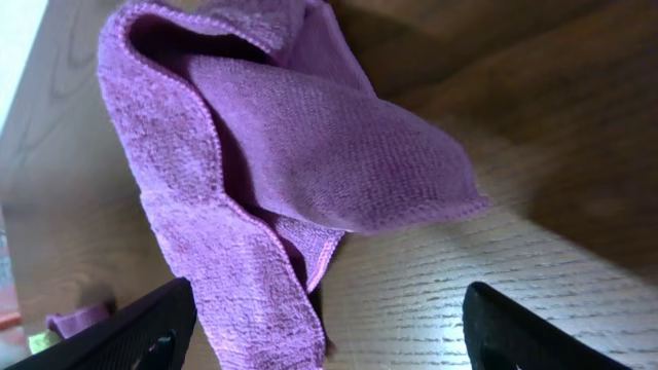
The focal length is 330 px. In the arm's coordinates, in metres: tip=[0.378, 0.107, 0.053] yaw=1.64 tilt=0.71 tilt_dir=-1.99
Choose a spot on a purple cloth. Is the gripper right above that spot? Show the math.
Purple cloth: at (280, 160)
Where the gripper would land: (415, 250)
Offset right in the picture: about -0.035 m
Offset up in the picture: about 0.040 m
Picture right, in the arm's axes = (cos(yaw), sin(yaw)) = (cos(1.64), sin(1.64)) = (-0.069, 0.998)
Picture up, in the arm's axes = (-sin(yaw), cos(yaw)) = (-0.998, -0.069)
Move = offset right * picture right + offset up * picture up = -0.035 * (-0.069, 0.998) + 0.040 * (-0.998, -0.069) = (-0.038, -0.038) m
New position = tip + move = (0.378, 0.107) + (-0.038, -0.038) = (0.340, 0.069) m
Length of the move = sqrt((-0.038)^2 + (-0.038)^2) = 0.054 m
Lined up (within 0.02 m)? 0.054 >= 0.02, so no
